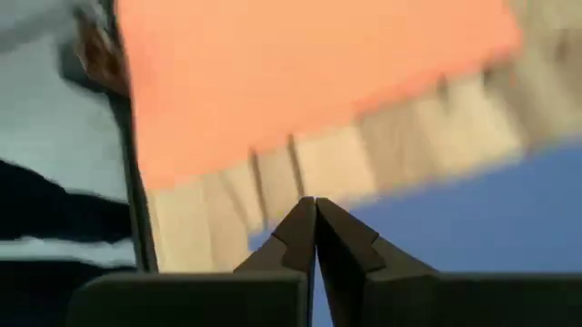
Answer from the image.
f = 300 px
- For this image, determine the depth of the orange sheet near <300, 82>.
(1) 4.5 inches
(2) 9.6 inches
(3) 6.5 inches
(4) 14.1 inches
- 2
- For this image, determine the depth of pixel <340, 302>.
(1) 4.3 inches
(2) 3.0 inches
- 2
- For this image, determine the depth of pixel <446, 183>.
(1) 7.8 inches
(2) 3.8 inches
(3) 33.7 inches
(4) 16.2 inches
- 1
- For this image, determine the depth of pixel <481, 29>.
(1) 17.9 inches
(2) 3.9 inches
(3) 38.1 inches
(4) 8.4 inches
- 4
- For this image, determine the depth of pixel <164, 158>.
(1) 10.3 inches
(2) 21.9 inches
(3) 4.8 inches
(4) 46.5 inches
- 1
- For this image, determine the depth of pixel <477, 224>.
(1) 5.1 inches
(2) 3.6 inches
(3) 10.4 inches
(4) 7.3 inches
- 4
